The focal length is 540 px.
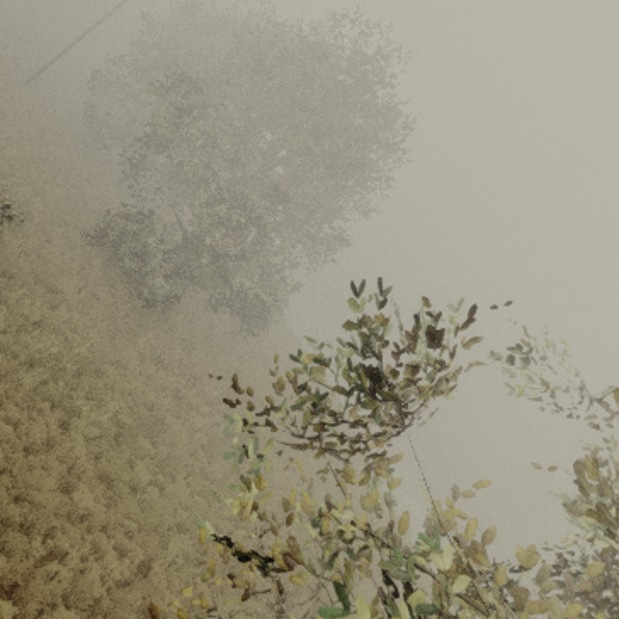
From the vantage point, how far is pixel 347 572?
15.7 feet

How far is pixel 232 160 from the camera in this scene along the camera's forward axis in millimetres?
23390

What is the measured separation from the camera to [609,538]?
4717mm

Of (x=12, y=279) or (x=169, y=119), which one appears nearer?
(x=12, y=279)

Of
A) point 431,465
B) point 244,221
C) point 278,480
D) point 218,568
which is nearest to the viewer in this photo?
point 218,568

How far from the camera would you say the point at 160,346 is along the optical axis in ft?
67.4

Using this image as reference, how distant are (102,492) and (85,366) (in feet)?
13.5

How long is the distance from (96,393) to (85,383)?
0.52 metres

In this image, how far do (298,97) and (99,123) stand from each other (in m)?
16.9

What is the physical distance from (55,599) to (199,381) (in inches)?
448

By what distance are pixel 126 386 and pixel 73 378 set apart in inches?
85.8

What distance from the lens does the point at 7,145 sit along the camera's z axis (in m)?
22.7

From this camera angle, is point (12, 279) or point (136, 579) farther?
point (12, 279)

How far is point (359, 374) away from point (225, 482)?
13.9 m

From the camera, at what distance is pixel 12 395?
12047 mm

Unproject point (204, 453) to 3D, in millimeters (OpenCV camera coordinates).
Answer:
(-3527, 4630, 18118)

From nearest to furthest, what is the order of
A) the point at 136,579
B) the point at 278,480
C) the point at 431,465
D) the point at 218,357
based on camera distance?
the point at 136,579
the point at 278,480
the point at 218,357
the point at 431,465

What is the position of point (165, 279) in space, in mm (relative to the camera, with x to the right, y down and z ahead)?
(-6123, -1301, 22324)

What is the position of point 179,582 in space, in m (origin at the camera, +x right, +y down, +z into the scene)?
(-3.00, 6.04, 12.61)

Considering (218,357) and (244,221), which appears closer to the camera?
(244,221)
